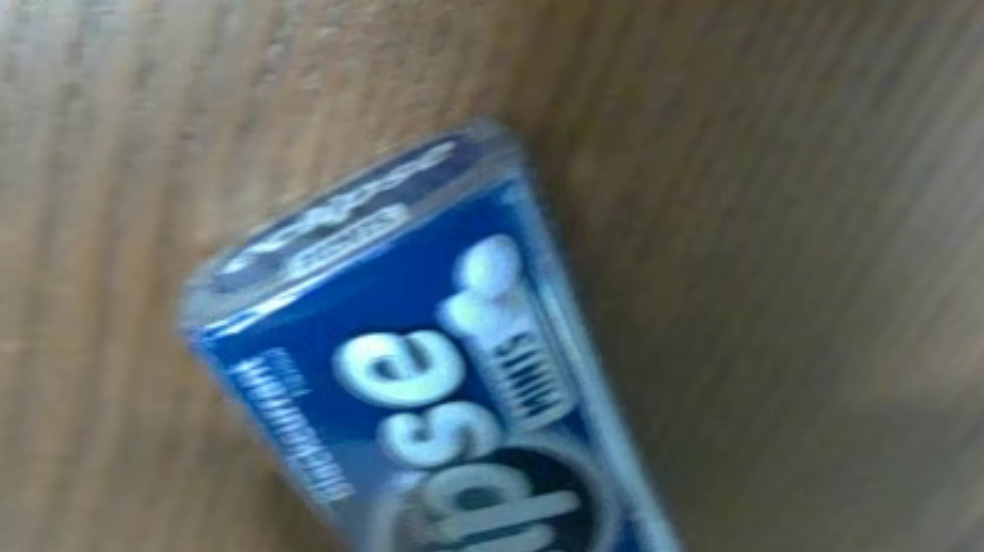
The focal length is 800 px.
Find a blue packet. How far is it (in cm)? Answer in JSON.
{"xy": [381, 324], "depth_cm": 8.3}
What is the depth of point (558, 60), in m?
0.095
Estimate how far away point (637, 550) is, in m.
0.103
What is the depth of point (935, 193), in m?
0.109
